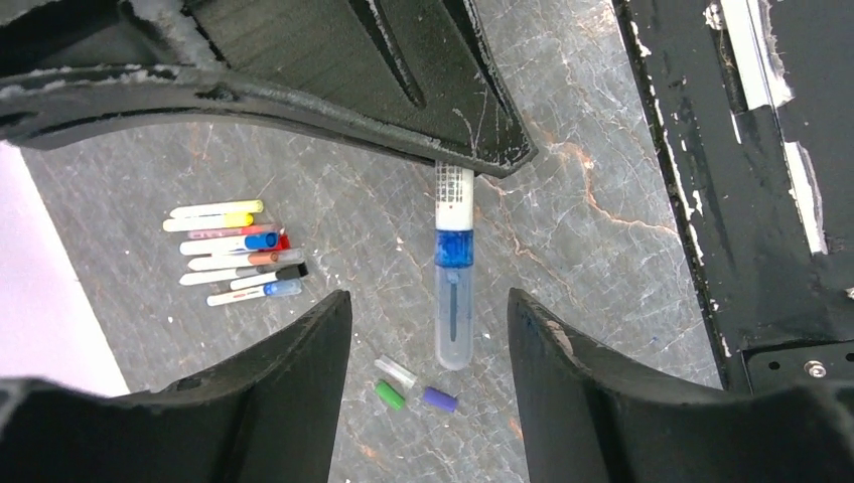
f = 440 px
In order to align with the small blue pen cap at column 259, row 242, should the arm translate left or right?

Going by the photo, left.

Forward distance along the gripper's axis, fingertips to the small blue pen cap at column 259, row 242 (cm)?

Close to 18.0 centimetres.

